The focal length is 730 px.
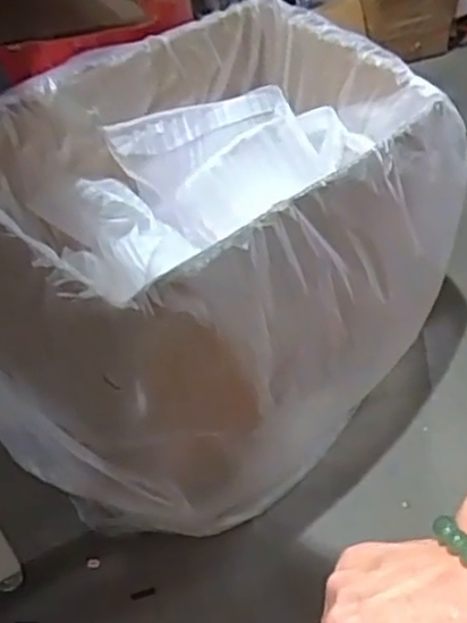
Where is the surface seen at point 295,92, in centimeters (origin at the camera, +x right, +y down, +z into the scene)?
(9.0, -30.4, 104.9)

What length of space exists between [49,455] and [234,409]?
300 millimetres

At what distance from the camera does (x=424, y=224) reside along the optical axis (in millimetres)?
916

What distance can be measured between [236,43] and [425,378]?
57.4 cm

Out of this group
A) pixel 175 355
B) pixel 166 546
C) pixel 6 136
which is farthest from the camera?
pixel 166 546

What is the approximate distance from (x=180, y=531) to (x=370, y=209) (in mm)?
470

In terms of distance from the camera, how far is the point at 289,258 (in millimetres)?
805

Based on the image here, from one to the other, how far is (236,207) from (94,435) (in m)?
0.357

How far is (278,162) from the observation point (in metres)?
1.005

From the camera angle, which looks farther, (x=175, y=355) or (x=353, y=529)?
(x=353, y=529)

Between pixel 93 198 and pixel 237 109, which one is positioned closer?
pixel 93 198

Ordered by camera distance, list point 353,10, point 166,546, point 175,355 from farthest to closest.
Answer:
point 353,10, point 166,546, point 175,355

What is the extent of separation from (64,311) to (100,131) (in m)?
0.340

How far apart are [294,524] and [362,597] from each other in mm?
721

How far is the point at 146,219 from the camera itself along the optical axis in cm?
99.0

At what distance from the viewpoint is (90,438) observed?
0.850 metres

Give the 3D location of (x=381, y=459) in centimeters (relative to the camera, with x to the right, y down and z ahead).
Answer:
(22.3, 22.3, 107.0)

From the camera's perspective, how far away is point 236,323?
0.756m

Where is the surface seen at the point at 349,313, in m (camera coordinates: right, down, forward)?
(0.139, 0.004, 0.862)

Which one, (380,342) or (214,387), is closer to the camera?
(214,387)

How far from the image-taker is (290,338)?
81.6 centimetres

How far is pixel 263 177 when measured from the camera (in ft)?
3.281

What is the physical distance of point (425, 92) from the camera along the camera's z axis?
37.52 inches
